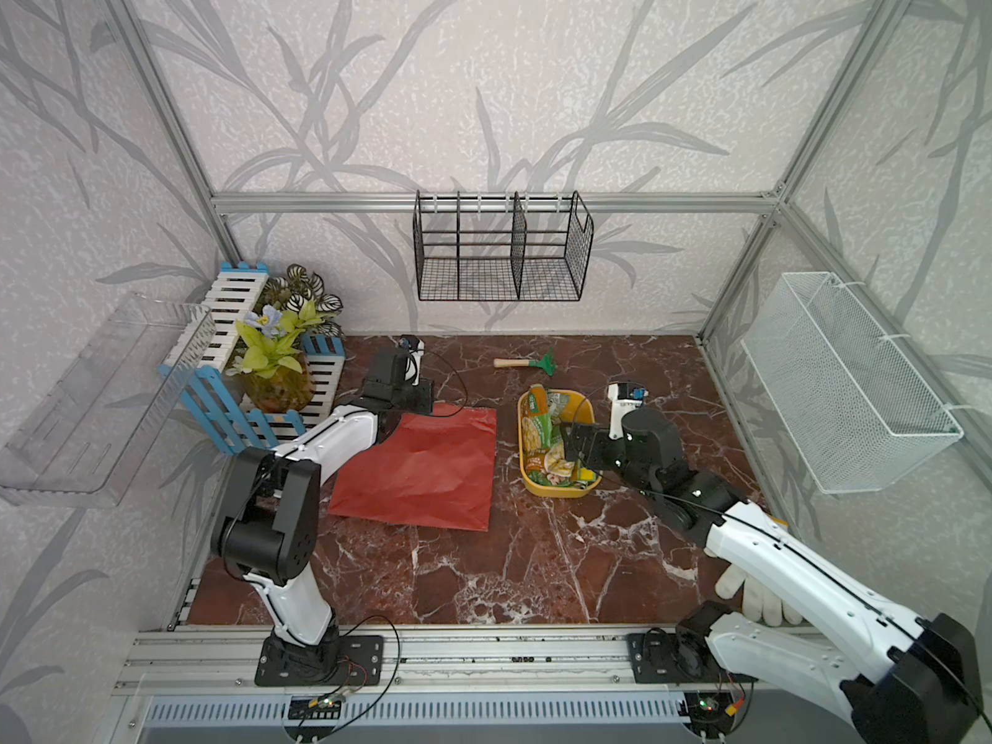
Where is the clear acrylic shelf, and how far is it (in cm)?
(79, 447), 65.2 cm
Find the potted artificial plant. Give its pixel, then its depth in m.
(276, 362), 0.850 m
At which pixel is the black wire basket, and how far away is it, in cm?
(468, 246), 106.1 cm
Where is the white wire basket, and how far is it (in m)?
(868, 423), 0.630 m
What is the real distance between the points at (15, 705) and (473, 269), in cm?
103.6
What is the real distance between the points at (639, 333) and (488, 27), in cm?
82.7
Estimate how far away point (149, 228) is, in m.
0.812
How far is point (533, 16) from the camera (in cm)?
74.5
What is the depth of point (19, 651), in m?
0.580
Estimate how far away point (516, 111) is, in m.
0.852
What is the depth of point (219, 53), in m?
0.772
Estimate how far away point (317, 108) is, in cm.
84.1
